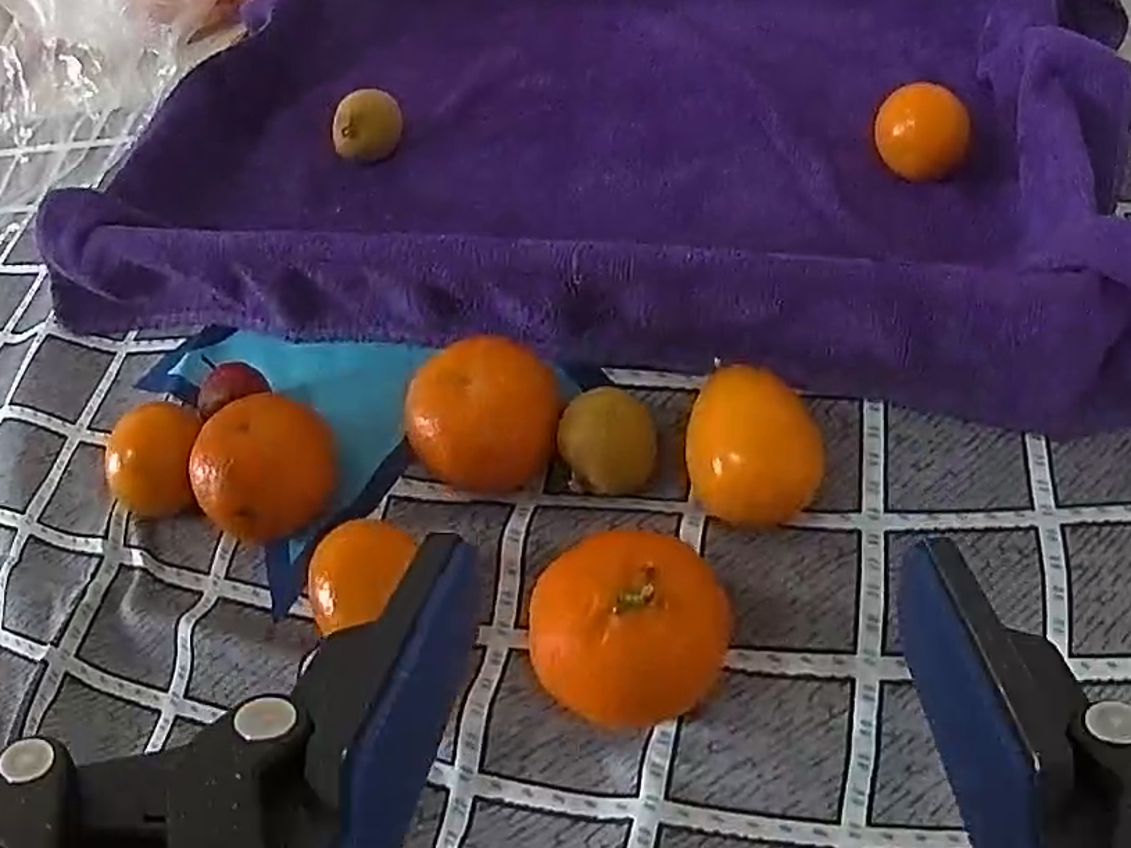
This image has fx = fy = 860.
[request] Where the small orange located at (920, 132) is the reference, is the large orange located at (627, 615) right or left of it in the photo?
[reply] left
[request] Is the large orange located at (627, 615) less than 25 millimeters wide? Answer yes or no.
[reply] no
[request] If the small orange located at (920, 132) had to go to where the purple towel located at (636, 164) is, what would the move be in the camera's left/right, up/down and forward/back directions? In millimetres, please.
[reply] left by 89, then down by 5, then forward by 32
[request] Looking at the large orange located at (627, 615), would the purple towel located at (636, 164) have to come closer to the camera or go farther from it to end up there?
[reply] closer
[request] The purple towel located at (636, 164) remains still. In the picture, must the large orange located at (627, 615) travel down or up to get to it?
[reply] up
